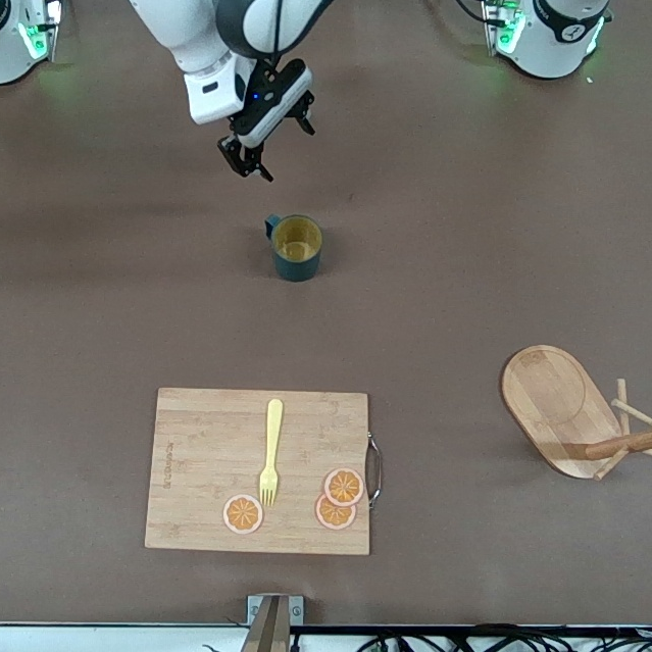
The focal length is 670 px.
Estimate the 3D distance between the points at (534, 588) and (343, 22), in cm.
103.7
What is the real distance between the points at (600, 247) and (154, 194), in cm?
78.2
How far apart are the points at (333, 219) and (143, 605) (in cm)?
68.0
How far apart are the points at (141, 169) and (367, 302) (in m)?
0.474
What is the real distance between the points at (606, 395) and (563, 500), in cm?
17.7
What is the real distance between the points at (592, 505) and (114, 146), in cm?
99.2
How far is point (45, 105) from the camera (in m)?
1.274
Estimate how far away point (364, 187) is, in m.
1.200
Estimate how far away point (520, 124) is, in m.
1.239
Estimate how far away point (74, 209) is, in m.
1.197
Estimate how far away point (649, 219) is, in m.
1.169
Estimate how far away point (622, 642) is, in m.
0.940
